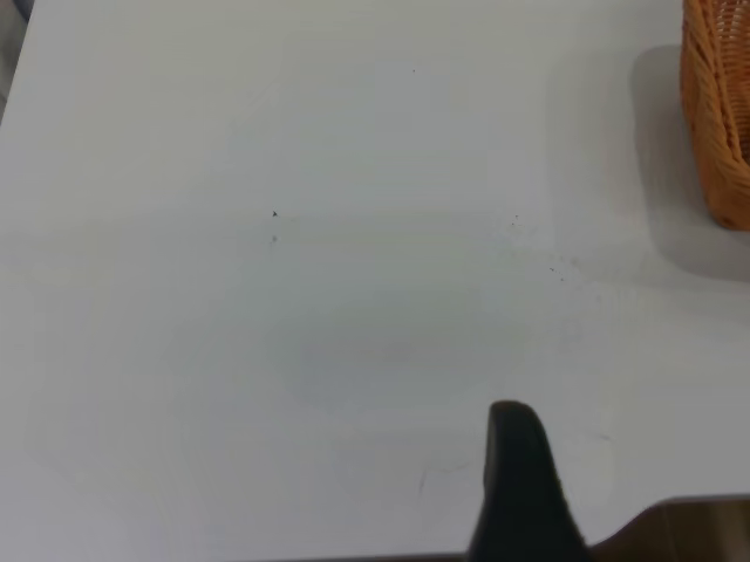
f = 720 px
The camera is 0.428 m above the table.
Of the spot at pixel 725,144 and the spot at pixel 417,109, the spot at pixel 417,109 is lower.
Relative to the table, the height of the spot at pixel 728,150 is 0.086 m.
